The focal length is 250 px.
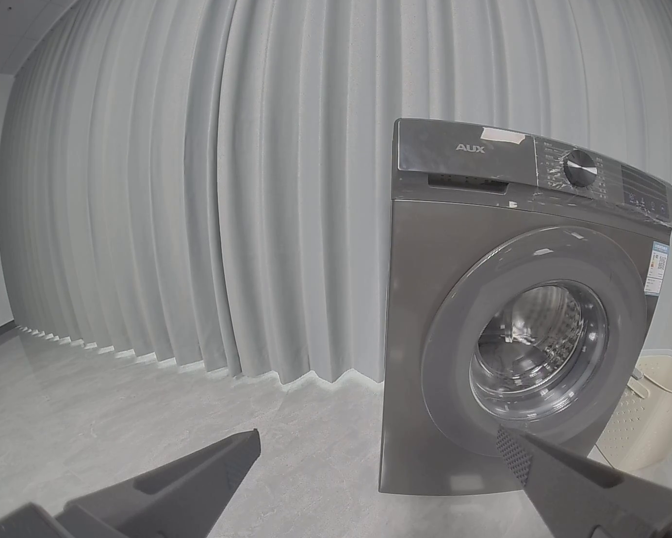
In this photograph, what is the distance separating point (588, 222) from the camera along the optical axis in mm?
290

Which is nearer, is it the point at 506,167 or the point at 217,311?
the point at 506,167

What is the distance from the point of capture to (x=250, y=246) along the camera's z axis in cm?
100.6

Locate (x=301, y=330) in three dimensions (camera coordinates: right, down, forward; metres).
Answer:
(-0.153, 0.258, 1.057)

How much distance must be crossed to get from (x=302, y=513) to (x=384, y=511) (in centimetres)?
21.7

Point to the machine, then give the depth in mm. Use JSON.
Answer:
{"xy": [489, 253], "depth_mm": 345}

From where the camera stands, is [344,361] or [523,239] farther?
[344,361]

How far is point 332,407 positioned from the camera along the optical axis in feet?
2.918

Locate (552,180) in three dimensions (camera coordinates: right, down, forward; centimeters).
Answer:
(32.0, -14.8, 29.2)

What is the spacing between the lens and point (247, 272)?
101.3 cm

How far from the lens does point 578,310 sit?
368 mm

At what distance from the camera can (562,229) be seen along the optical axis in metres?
0.307

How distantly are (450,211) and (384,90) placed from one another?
69.1cm

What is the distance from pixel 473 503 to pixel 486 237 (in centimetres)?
68.7

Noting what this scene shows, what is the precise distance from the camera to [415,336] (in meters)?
0.396

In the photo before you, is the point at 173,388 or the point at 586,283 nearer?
the point at 586,283

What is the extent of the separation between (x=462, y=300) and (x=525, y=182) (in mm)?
207

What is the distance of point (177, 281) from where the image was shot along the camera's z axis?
108.3cm
